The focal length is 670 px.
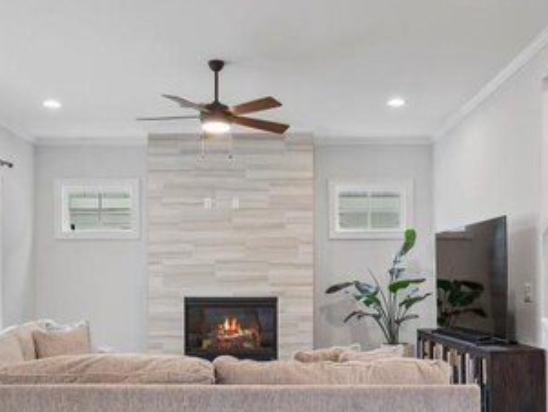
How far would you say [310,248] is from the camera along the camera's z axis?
24.1ft

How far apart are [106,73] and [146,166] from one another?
228 centimetres

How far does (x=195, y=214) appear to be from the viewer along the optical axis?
7.37 metres

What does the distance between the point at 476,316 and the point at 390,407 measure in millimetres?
2823

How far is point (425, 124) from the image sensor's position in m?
7.27

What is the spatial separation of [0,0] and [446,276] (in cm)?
387

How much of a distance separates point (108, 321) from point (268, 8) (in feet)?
14.9

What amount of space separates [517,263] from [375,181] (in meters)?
2.89

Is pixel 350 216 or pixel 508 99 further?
pixel 350 216

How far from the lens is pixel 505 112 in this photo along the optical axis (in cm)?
551

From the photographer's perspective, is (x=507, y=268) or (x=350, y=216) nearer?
(x=507, y=268)

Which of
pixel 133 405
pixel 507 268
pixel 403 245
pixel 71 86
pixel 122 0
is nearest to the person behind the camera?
pixel 133 405

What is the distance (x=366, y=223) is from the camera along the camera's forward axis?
7.73 m

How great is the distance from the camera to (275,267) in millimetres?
7302

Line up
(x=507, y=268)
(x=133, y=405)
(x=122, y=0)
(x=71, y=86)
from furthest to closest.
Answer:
(x=71, y=86), (x=507, y=268), (x=122, y=0), (x=133, y=405)

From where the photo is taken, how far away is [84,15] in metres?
4.36

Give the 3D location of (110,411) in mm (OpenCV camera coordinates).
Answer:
(-677, 847, 2711)

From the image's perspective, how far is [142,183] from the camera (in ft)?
25.4

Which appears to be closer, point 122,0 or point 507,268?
point 122,0

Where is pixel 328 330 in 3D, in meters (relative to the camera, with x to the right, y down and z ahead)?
(0.62, 1.42, 7.52)

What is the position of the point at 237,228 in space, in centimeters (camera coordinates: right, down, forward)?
(-40, 26, 733)

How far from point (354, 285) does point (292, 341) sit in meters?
0.91

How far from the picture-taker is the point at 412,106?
21.4 ft
